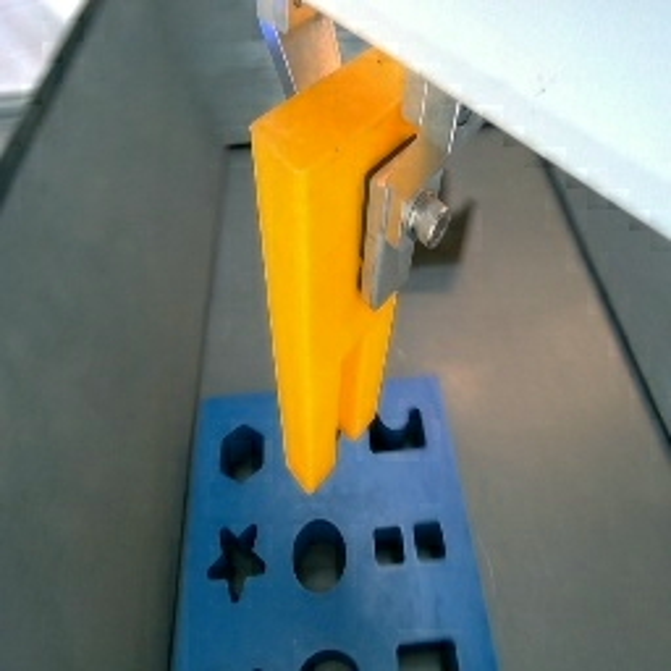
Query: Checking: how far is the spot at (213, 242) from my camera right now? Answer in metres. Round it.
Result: 0.56 meters
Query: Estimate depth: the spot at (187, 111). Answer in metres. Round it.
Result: 0.61 meters
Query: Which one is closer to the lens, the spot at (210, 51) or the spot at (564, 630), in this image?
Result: the spot at (564, 630)
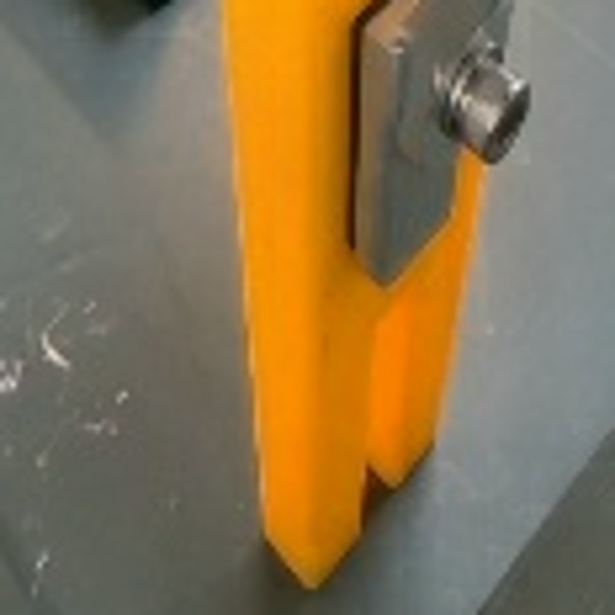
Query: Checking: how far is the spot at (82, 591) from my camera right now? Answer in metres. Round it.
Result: 0.22 meters
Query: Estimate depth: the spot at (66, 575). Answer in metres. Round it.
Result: 0.22 meters
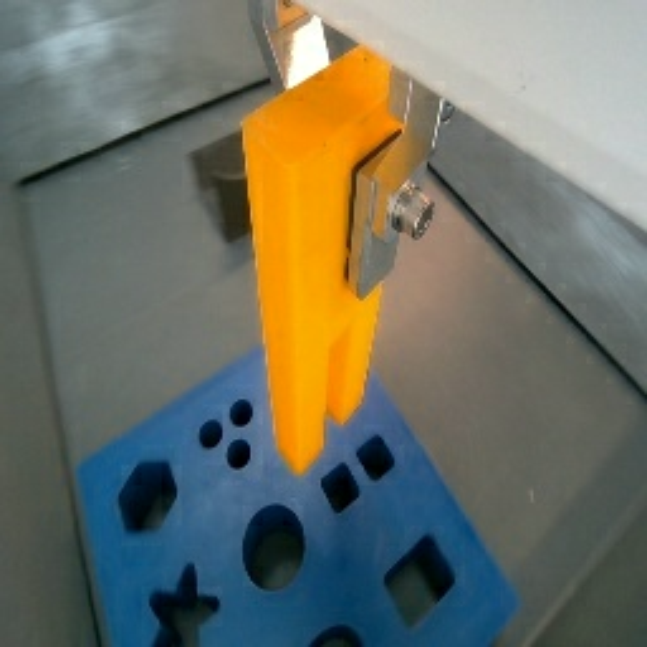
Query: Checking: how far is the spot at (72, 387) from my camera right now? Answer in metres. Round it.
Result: 0.39 meters
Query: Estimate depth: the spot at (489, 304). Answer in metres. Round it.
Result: 0.43 meters
